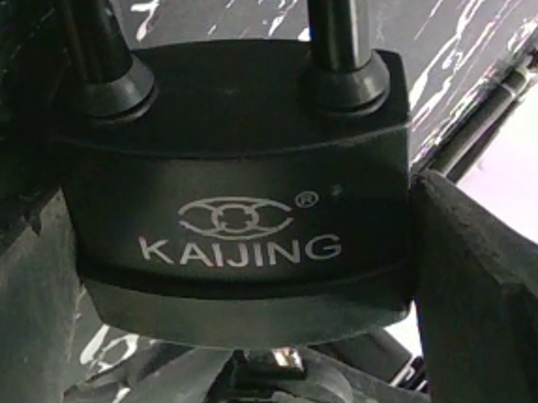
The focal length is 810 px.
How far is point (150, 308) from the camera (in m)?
0.130
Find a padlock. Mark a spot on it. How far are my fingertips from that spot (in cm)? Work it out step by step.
Where the fingertips would meet: pixel (244, 185), depth ≈ 14.9 cm
Padlock: pixel (237, 175), depth ≈ 11.4 cm
Ahead = object depth - fingertip depth = 11.4 - 14.9 = -3.5 cm
Right of the fingertips ≈ 0.0 cm
Down from the fingertips ≈ -0.6 cm
Distance = √(ahead² + right² + down²) = √((-3.5)² + 0.0² + (-0.6)²) = 3.6 cm
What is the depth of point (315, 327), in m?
0.131
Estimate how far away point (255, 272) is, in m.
0.124
